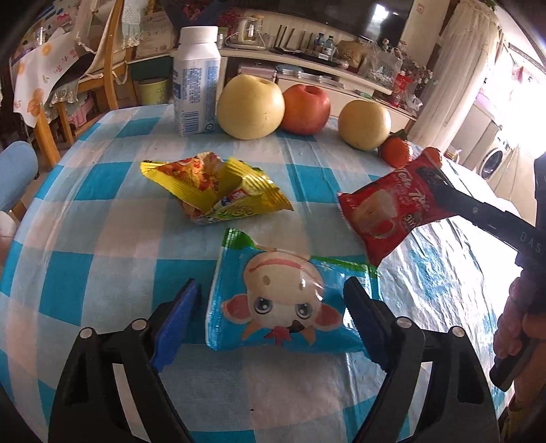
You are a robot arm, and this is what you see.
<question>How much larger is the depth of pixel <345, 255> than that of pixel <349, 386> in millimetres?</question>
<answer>63</answer>
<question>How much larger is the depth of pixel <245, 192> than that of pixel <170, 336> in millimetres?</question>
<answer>40</answer>
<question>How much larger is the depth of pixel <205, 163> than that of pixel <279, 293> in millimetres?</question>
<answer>38</answer>
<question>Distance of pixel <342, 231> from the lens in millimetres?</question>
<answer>176</answer>
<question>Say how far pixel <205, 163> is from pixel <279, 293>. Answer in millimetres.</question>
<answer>103</answer>
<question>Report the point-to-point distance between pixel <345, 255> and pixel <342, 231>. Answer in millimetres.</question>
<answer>24</answer>
